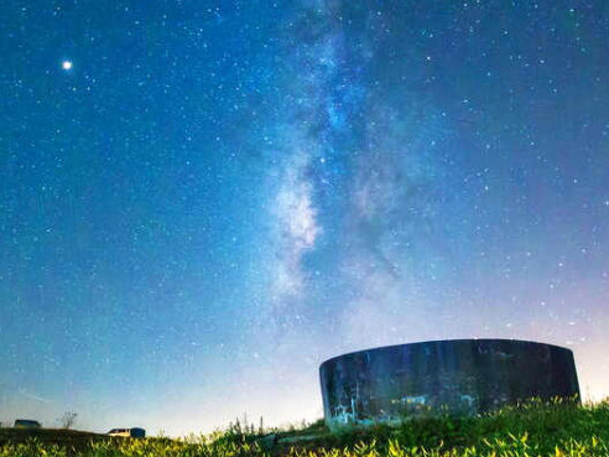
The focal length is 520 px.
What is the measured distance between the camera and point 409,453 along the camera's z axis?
17.6ft

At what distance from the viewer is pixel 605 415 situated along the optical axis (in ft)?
24.3

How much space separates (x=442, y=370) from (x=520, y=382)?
5.99 ft

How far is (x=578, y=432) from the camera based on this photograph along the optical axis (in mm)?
6344

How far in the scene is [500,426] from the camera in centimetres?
767

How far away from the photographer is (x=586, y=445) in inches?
188

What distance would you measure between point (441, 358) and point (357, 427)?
2732 millimetres

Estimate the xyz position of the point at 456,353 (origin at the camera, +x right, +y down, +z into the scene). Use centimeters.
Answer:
(310, 277, 1162)

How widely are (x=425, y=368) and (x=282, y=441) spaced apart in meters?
4.28

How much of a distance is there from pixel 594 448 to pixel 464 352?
7343mm

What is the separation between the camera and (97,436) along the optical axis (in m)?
14.8

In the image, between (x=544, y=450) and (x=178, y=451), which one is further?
(x=178, y=451)

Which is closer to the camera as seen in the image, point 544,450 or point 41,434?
point 544,450

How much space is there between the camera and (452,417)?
9.70 metres

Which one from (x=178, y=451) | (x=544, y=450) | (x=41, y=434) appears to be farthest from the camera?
(x=41, y=434)

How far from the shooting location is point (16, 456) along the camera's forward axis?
303 inches

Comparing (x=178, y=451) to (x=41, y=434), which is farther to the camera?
(x=41, y=434)

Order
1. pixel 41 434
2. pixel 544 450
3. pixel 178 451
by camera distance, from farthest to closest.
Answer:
pixel 41 434 → pixel 178 451 → pixel 544 450

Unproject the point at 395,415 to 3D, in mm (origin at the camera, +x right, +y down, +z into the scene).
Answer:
(1855, 4043, 11173)

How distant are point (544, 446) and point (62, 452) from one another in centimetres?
716

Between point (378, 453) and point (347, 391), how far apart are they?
640 cm

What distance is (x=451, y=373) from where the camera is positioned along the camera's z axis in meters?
11.4

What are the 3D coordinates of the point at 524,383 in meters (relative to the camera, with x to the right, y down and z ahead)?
(4.61, 3.47, 12.04)
